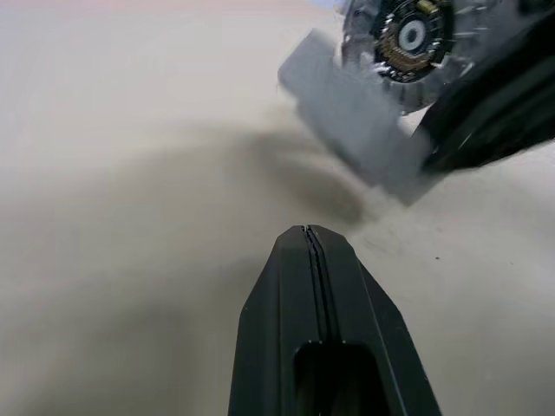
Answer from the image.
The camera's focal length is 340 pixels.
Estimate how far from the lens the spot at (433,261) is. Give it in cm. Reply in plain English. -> The distance from the camera to the spot at (433,261) is 16.7 centimetres.
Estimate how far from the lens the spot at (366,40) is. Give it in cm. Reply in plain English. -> The distance from the camera to the spot at (366,40) is 14.4 centimetres.
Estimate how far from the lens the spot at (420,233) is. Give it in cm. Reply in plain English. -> The distance from the camera to the spot at (420,233) is 18.1 centimetres.
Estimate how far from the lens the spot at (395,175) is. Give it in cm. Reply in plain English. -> The distance from the camera to the spot at (395,175) is 13.4 centimetres.
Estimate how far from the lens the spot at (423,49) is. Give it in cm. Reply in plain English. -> The distance from the camera to the spot at (423,49) is 13.6 centimetres.
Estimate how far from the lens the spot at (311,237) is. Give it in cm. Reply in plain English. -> The distance from the camera to the spot at (311,237) is 8.2 centimetres.
